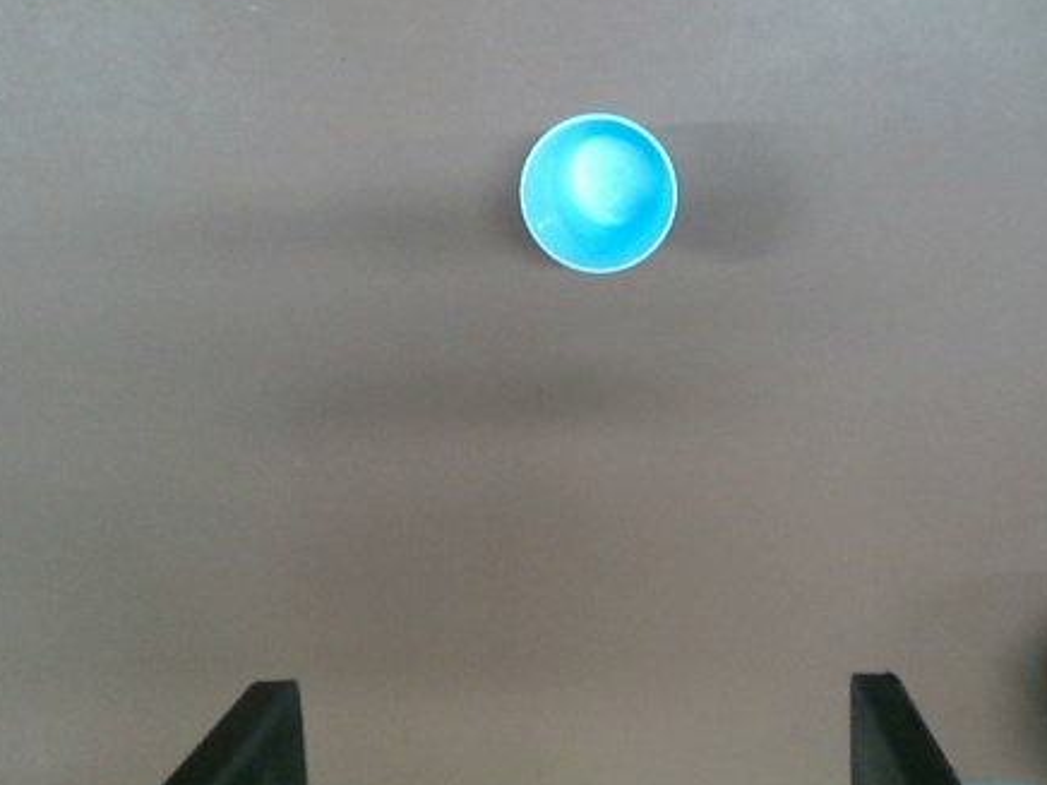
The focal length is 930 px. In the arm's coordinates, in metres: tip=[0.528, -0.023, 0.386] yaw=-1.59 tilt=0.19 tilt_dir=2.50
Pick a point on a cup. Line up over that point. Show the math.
Cup: pixel (596, 188)
Going straight down, the gripper lands at: (689, 274)
Error right in the image: about -0.050 m
Error up in the image: about 0.051 m
Image right, in the arm's axes = (cos(yaw), sin(yaw)) = (cos(-1.59), sin(-1.59)) = (-0.019, -1.000)
Image up, in the arm's axes = (-sin(yaw), cos(yaw)) = (1.000, -0.019)
Move = error right * image right + error up * image up = -0.050 * (-0.019, -1.000) + 0.051 * (1.000, -0.019) = (0.052, 0.049) m
Goal = tip + move = (0.528, -0.023) + (0.052, 0.049) = (0.580, 0.026) m
Length of the move = sqrt(0.052^2 + 0.049^2) = 0.071 m
Lined up to begin with (within 0.02 m)? 0.071 >= 0.02, so no
